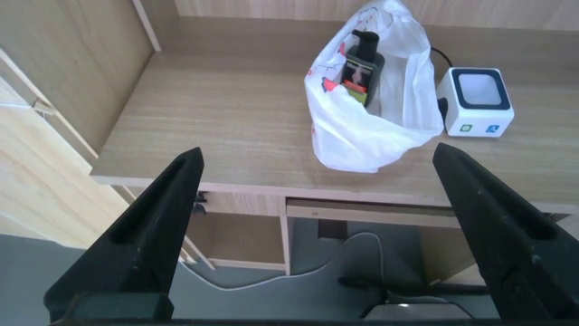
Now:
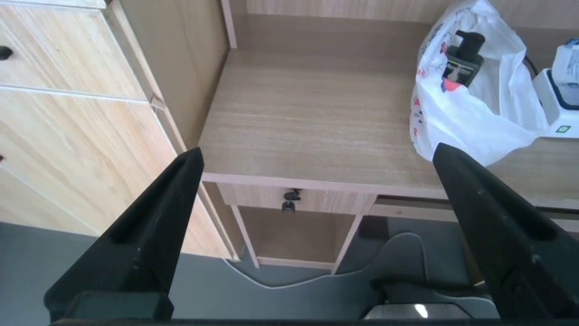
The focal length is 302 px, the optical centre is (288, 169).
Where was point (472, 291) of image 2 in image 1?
[427, 290]
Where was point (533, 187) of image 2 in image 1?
[431, 187]
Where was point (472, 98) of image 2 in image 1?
[349, 98]
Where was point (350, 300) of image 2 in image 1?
[304, 300]
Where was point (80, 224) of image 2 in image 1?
[28, 228]
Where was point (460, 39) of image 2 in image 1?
[358, 38]
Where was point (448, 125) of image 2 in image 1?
[333, 125]
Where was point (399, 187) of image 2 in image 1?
[295, 189]
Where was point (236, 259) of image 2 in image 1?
[191, 261]
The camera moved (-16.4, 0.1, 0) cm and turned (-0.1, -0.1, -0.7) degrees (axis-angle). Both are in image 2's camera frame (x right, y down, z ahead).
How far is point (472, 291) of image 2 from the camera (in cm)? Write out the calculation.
Same point in image 1: (427, 290)
Lens distortion: small
Without the rotation = (427, 290) rotated by (0.1, 0.1, 0.7) degrees = (426, 291)
Parallax in x = 426 - 472 = -46 px
Pixels from centre = 426 - 288 = 138 px
Depth = (focal length * move right - pixels from centre * move ahead) / parallax = (302 * (-16.4) - 138 * 0) / (-46) = (-4952.8 - 0) / (-46) = -4952.8 / (-46) = 107.7 cm
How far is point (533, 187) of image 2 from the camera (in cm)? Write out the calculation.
Same point in image 1: (431, 187)
Lens distortion: small
Without the rotation = (431, 187) rotated by (0.1, 0.1, 0.7) degrees = (431, 188)
Parallax in x = 431 - 533 = -102 px
Pixels from centre = 431 - 288 = 143 px
Depth = (focal length * move right - pixels from centre * move ahead) / parallax = (302 * (-16.4) - 143 * 0) / (-102) = (-4952.8 - 0) / (-102) = -4952.8 / (-102) = 48.6 cm
